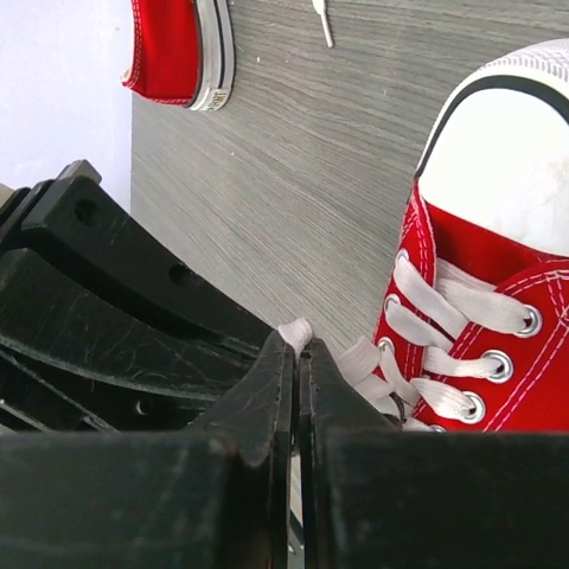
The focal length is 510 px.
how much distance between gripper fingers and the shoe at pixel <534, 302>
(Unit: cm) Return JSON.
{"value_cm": 6.7}
